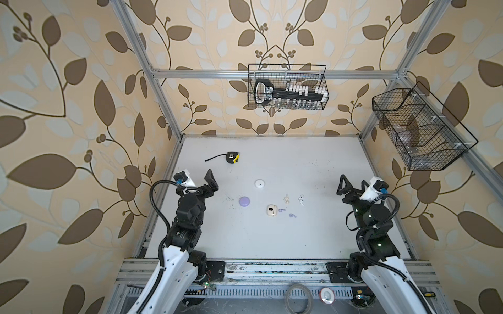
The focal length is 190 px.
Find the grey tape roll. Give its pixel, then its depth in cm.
(289, 289), 72.7 cm
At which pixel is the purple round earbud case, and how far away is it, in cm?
(244, 201), 94.0 cm
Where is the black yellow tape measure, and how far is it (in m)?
(231, 157), 1.077 m
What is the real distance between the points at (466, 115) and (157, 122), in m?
1.295
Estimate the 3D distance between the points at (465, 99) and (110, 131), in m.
1.233
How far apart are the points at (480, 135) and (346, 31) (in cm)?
59.5
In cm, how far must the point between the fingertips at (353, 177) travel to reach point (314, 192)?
26.4
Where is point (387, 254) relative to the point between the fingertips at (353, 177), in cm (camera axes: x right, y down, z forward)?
0.3, 19.7, -19.3
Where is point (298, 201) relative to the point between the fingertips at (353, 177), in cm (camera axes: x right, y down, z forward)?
-17.3, 13.6, 19.6
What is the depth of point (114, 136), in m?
0.722
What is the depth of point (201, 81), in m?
0.980
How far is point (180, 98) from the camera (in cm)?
105.0
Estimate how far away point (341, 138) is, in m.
1.232
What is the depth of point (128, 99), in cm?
80.9
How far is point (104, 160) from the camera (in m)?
0.682
